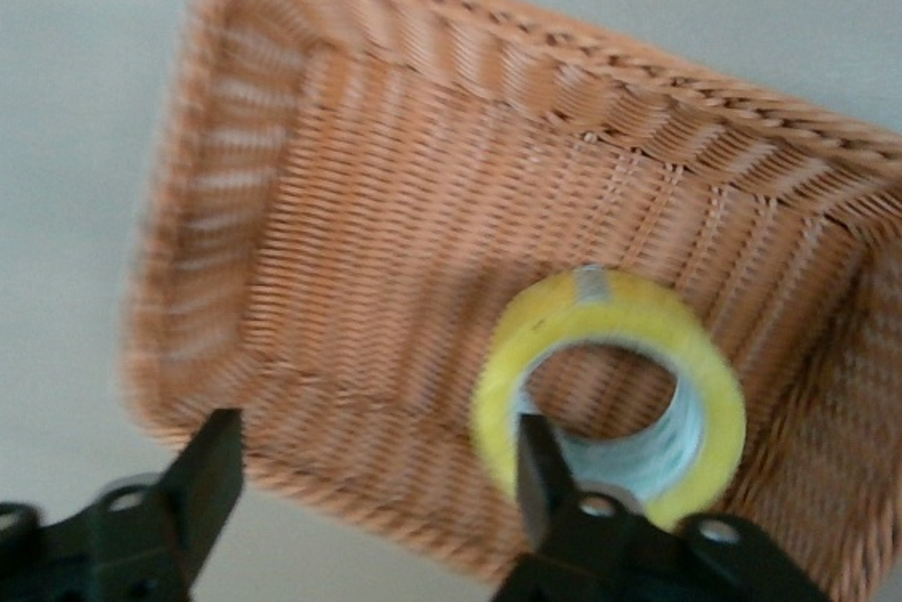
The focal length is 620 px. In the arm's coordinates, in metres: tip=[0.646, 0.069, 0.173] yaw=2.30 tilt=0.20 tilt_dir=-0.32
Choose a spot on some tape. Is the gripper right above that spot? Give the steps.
Tape: pixel (601, 308)
Spot straight below the gripper: (451, 289)
Offset right in the image: about 0.069 m
Offset up in the image: about 0.008 m (measured parallel to the ground, though from here the point appears below the landing spot)
Image right, in the arm's axes = (cos(yaw), sin(yaw)) = (cos(2.30), sin(2.30)) = (-0.666, 0.746)
Image up, in the arm's axes = (-sin(yaw), cos(yaw)) = (-0.746, -0.666)
Move = offset right * image right + offset up * image up = 0.069 * (-0.666, 0.746) + 0.008 * (-0.746, -0.666) = (-0.052, 0.046) m
Target = tip + move = (0.646, 0.069) + (-0.052, 0.046) = (0.594, 0.115) m
Length of the move = sqrt((-0.052)^2 + 0.046^2) = 0.069 m
Lined up (within 0.02 m)? 0.069 >= 0.02, so no
